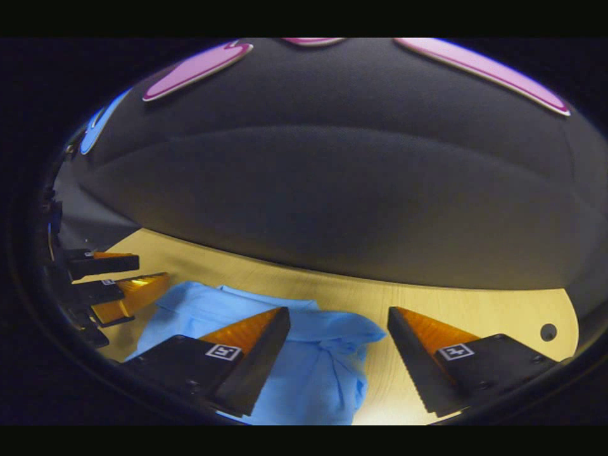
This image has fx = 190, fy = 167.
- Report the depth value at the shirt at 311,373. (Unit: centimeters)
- That's 16.4 centimeters.
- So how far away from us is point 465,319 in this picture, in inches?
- Maybe 7.2 inches.
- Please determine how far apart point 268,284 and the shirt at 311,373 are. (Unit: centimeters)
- Roughly 17.7 centimeters in a straight line.
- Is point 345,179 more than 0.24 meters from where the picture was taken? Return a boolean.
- False
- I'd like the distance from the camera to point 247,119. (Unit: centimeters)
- 14.0 centimeters from the camera.
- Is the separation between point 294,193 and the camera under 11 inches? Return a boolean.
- True
